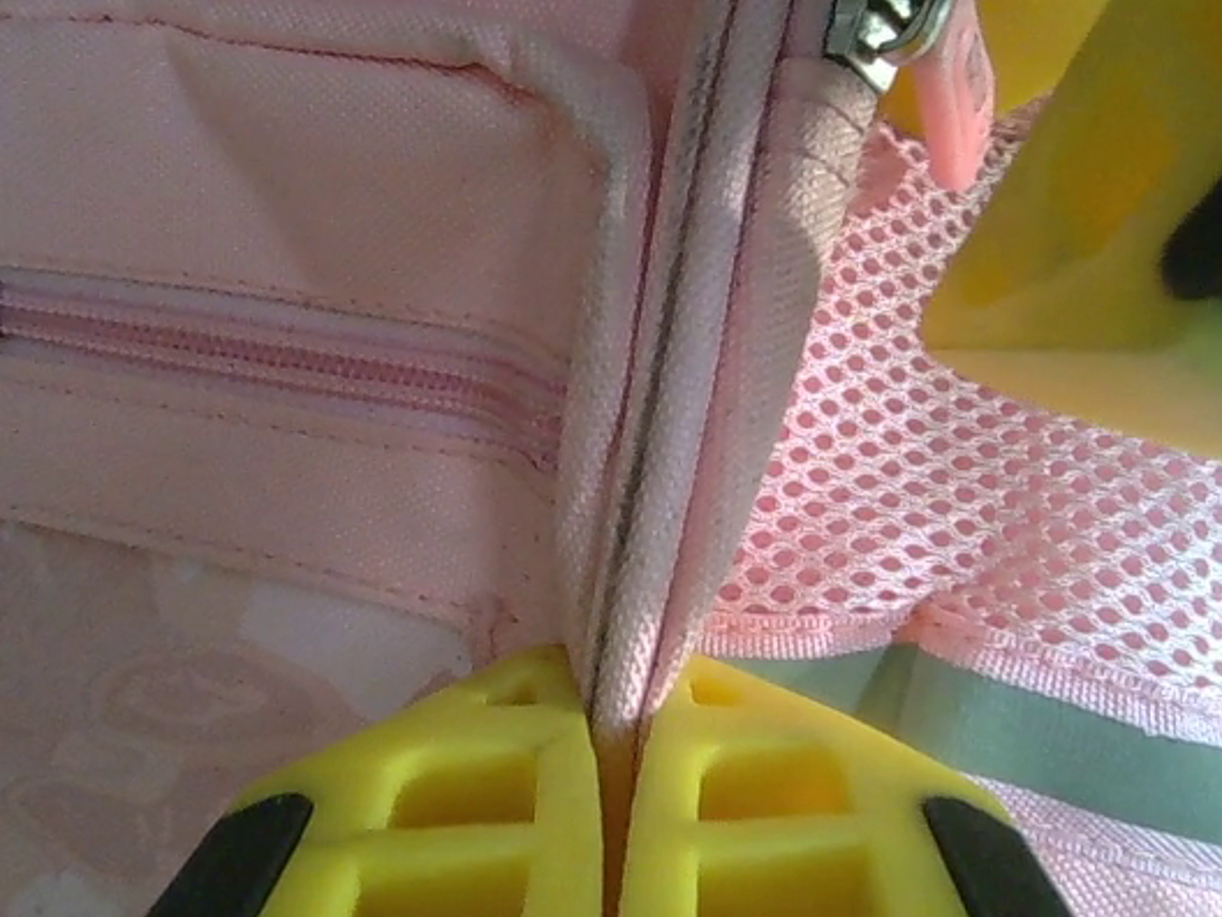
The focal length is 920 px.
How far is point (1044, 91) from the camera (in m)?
0.11
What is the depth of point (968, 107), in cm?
10.3
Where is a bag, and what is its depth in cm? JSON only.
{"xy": [362, 184], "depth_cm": 10.8}
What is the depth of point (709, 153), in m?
0.08
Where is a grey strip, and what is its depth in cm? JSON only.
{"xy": [989, 728], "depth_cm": 11.7}
